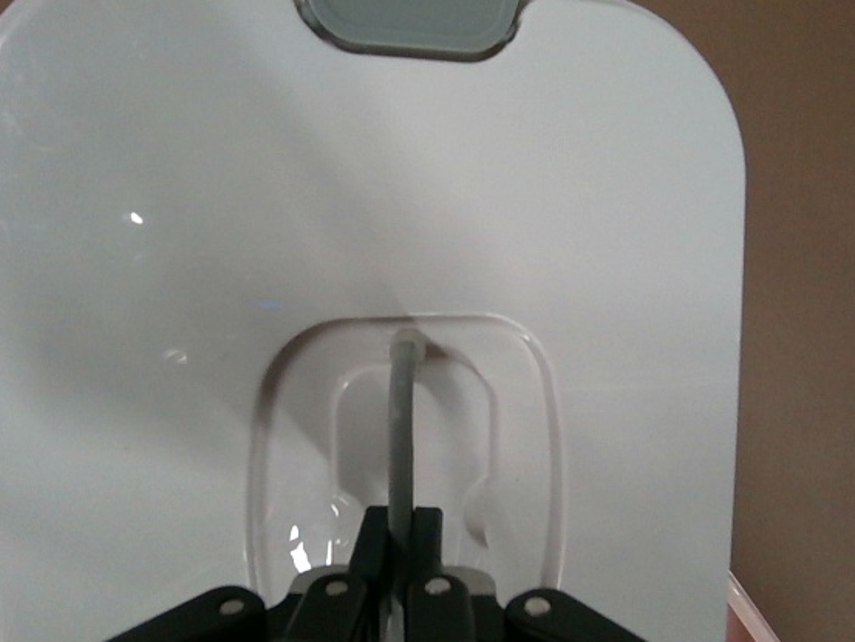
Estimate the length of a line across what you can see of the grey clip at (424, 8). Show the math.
Real size ≈ 6.4 cm
Opposite edges: (305, 8), (517, 8)
Apparent size = 517 - 305 = 212 px
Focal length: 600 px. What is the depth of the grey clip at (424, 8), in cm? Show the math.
Distance = focal length * real size / apparent size = 600 * 6.4 / 212 = 18.1 cm
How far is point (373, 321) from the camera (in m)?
0.20
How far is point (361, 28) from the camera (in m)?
0.18
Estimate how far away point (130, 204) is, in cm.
17.5
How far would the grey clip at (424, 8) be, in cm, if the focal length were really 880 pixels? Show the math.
Distance = focal length * real size / apparent size = 880 * 6.4 / 212 = 26.6 cm
